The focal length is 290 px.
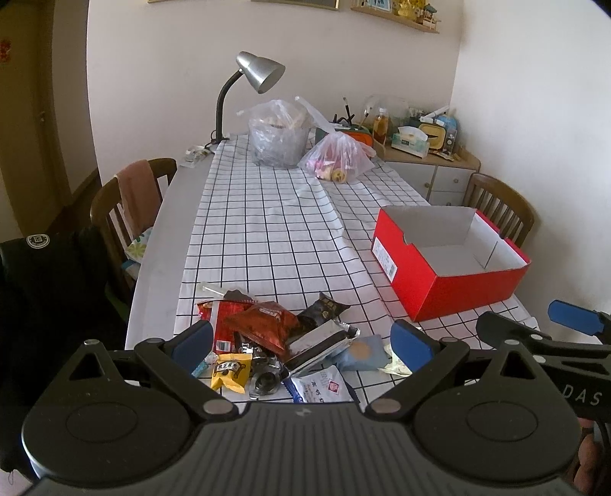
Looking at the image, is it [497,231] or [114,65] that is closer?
[497,231]

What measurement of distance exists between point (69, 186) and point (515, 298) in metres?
3.157

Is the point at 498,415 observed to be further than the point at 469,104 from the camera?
No

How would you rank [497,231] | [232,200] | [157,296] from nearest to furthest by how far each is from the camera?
[157,296]
[497,231]
[232,200]

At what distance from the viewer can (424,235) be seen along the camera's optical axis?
0.610m

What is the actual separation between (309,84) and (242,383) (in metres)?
1.223

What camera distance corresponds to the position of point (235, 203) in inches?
28.51

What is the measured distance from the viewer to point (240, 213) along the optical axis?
685 mm

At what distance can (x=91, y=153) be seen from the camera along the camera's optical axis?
2.224 m

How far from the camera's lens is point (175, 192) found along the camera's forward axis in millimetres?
757

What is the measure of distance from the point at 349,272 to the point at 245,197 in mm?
372

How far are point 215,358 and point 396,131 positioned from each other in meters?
1.244

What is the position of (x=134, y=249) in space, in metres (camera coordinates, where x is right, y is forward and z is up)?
(-0.560, 0.845, 0.017)

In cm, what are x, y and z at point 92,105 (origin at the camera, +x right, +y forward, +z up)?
(-93.7, 88.7, 66.7)

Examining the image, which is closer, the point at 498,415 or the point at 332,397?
the point at 498,415

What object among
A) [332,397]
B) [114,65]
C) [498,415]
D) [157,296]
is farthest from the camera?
[114,65]

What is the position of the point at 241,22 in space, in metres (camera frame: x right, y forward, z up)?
(-0.249, 0.872, 0.961)

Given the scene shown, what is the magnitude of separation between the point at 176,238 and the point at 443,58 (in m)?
1.556

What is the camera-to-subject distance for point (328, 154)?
852mm

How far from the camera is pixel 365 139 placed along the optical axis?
907mm

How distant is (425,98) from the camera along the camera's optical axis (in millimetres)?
1263

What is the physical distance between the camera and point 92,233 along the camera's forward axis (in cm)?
65.0

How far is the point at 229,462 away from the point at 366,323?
0.429m
